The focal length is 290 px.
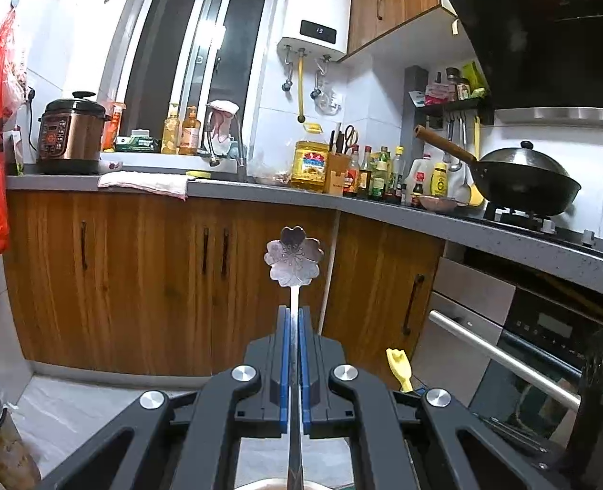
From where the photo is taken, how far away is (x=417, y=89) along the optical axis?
126.2 cm

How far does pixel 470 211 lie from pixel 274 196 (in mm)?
797

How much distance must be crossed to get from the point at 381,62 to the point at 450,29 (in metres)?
0.514

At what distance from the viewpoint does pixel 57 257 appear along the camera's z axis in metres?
0.699

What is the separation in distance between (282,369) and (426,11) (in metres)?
1.198

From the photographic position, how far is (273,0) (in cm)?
134.4

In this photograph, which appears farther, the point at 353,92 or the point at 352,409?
the point at 353,92

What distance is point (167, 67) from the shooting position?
1265mm

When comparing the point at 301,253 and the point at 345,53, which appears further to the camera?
the point at 345,53

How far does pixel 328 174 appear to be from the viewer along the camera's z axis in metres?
1.370

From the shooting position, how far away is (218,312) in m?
0.941

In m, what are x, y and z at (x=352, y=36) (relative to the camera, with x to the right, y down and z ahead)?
(0.274, -1.087, 1.241)

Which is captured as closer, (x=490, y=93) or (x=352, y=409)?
(x=352, y=409)

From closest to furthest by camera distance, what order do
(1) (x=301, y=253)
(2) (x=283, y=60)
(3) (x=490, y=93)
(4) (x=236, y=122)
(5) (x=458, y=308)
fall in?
(1) (x=301, y=253), (5) (x=458, y=308), (3) (x=490, y=93), (4) (x=236, y=122), (2) (x=283, y=60)

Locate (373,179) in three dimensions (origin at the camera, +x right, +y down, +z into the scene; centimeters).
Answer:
(32.3, -28.9, 126.0)

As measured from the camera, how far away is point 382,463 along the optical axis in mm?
47

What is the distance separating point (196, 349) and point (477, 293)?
891mm

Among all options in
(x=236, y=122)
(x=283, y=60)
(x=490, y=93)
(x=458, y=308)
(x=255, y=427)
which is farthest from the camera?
(x=283, y=60)

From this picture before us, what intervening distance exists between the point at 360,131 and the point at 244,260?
87.2 cm

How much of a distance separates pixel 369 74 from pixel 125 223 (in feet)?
4.223

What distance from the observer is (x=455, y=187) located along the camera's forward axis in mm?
1144

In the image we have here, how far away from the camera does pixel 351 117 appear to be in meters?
1.416

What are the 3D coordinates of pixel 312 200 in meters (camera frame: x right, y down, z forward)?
(0.036, -0.144, 0.947)
